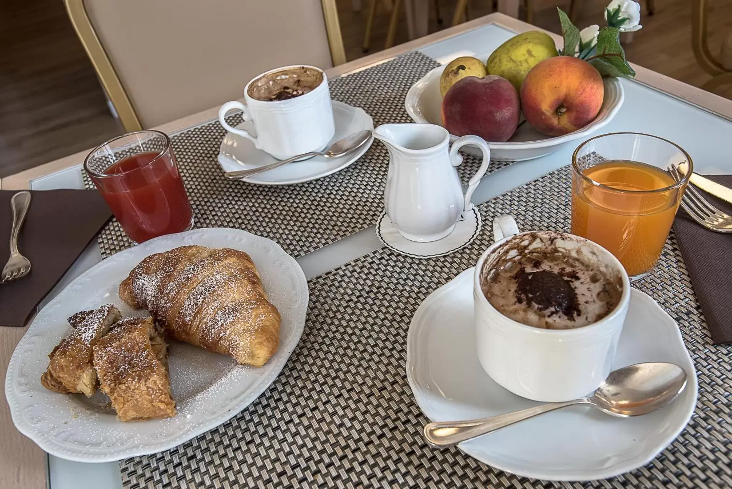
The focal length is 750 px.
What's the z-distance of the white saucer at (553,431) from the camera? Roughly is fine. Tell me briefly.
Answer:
Depth: 41 cm.
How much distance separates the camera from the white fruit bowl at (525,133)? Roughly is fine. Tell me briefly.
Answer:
Around 66 cm.
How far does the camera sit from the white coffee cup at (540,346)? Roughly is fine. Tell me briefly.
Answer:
The white coffee cup at (540,346) sits about 39 cm away.
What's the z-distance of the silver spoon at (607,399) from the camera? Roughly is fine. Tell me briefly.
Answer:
About 41 cm.
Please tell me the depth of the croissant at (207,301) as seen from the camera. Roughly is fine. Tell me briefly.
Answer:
Roughly 50 cm from the viewpoint.
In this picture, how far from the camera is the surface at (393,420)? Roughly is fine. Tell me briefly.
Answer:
Approximately 45 cm.
